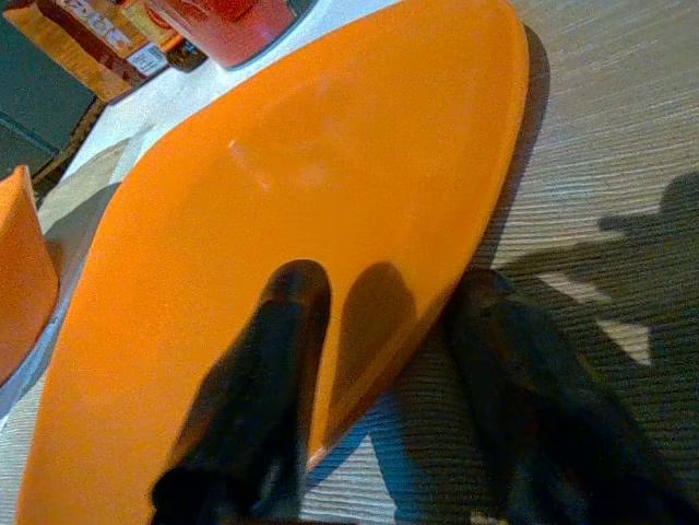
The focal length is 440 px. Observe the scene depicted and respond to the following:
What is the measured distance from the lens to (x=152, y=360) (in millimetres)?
173

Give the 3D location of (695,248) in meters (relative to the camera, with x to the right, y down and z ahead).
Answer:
(0.066, -0.002, 0.084)

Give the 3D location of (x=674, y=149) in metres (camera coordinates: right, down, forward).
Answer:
(0.069, -0.023, 0.094)

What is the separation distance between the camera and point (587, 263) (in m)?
0.094

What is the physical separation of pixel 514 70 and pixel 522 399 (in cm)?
9.8

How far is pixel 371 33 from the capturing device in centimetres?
18.3

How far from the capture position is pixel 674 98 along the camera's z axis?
0.327ft

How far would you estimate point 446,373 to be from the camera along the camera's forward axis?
0.096m

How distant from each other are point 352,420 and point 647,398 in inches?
2.28

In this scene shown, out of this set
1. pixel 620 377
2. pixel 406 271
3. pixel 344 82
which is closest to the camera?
pixel 620 377

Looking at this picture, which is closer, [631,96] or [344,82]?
[631,96]

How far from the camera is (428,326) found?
99 millimetres

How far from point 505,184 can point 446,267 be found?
3.1 cm

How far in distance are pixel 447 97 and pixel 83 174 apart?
385 mm

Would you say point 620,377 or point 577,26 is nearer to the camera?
point 620,377

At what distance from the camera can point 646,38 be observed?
112 millimetres

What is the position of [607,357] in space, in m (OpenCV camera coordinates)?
(0.050, 0.020, 0.086)

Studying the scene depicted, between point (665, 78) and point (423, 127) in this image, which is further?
point (423, 127)

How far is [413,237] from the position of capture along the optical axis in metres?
0.118

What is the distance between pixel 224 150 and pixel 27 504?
0.169 m

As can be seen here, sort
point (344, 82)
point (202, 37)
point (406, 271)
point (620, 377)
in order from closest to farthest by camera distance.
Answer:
point (620, 377) < point (406, 271) < point (344, 82) < point (202, 37)

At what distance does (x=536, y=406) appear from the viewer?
0.065 meters
